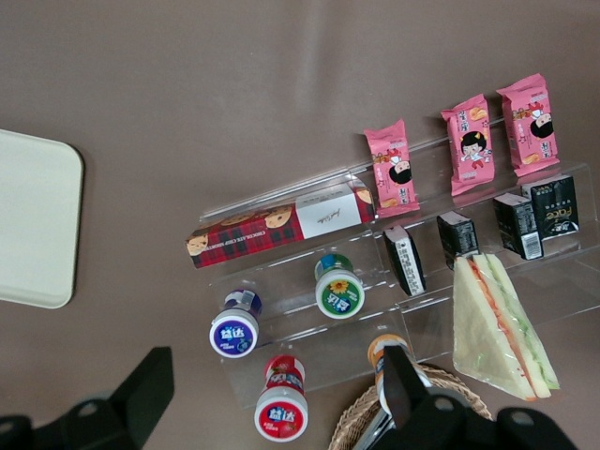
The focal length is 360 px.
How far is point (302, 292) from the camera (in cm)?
53.6
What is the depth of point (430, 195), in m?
0.544
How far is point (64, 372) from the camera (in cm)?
60.8
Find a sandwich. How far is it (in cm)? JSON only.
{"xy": [499, 349], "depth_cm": 35.2}
